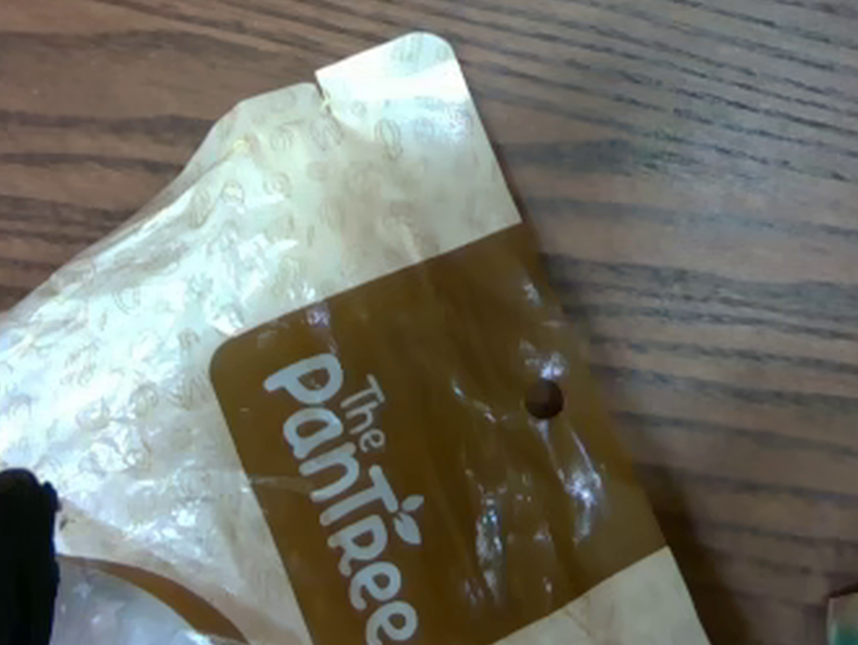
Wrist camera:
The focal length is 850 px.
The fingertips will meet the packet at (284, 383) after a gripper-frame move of 3.9 centimeters to the left, 2.1 centimeters down and 5.4 centimeters forward.
